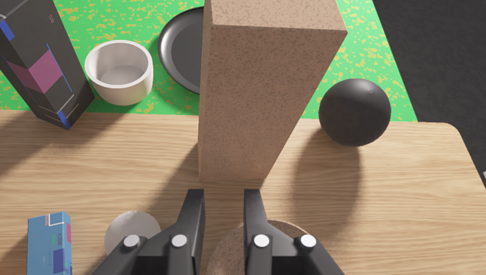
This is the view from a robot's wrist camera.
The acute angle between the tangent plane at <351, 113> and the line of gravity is 41 degrees.
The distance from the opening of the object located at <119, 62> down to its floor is 2.9 centimetres.
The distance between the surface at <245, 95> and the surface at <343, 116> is 13.5 centimetres.
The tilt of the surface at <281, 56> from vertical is 0 degrees.
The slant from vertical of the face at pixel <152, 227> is 40 degrees.
